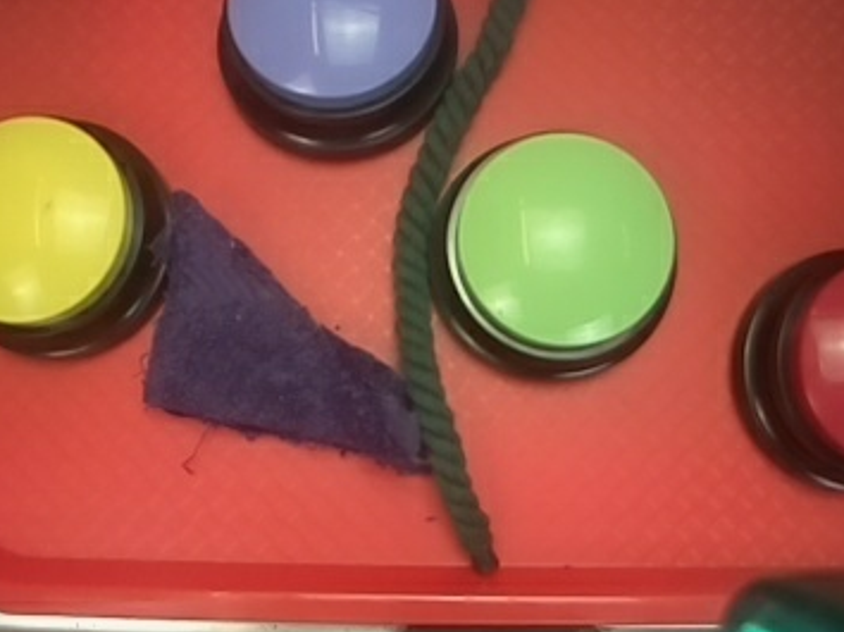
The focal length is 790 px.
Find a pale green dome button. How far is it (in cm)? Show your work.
Location: (556, 244)
Edge pixels: (557, 132), (557, 375)
Size in pixels = 375 - 132 = 243 px
Real size ~ 8.2 cm
Depth = focal length * real size / size in pixels = 790 * 8.2 / 243 = 26.7 cm
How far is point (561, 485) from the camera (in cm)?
28.3
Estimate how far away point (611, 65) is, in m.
0.291
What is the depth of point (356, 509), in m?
0.280
